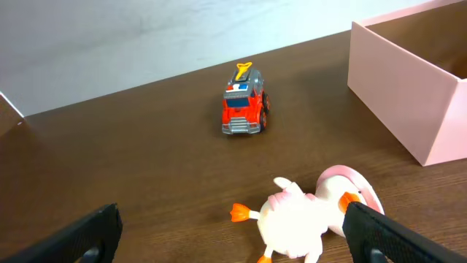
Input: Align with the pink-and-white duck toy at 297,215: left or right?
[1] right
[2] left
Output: 1
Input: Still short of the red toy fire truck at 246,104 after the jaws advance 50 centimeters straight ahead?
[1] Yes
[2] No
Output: 2
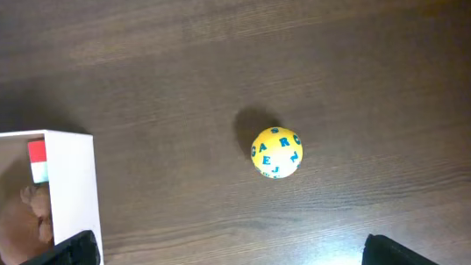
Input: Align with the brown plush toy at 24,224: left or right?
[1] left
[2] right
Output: 1
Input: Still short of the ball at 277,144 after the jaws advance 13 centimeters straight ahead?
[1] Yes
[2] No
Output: 1
